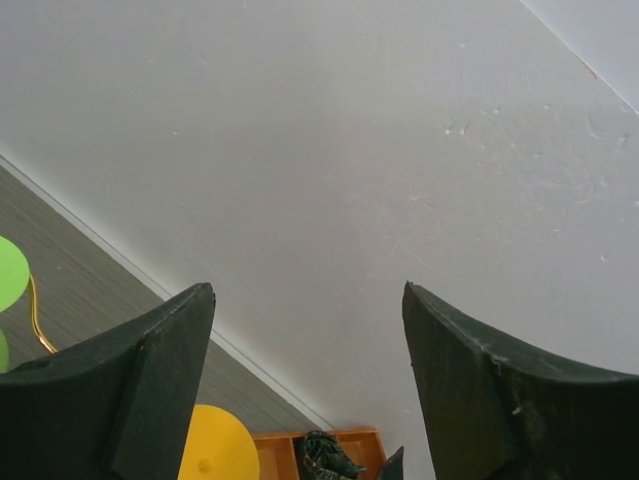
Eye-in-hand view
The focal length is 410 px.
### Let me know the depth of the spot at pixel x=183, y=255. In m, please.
0.612m.

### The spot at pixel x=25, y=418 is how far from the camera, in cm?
5.3cm.

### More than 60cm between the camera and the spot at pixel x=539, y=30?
Nope.

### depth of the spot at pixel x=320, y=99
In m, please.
0.453m.

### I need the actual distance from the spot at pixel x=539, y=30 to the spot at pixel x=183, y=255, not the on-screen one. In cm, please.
52.1cm.

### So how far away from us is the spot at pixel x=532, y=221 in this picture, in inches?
17.4in.

